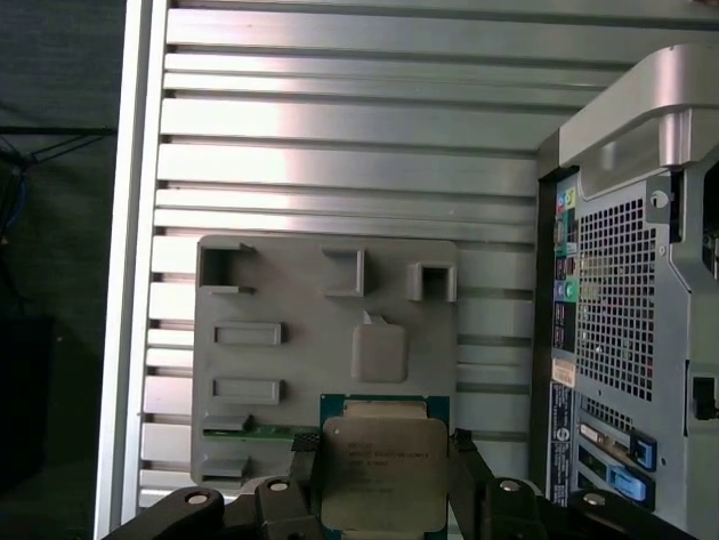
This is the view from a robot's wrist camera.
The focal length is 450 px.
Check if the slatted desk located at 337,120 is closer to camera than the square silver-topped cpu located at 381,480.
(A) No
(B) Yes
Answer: (A)
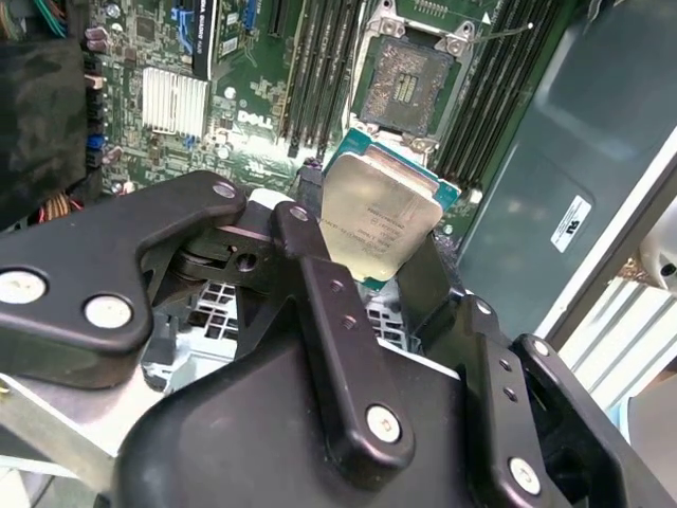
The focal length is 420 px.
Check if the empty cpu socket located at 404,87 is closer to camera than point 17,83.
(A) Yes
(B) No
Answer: (B)
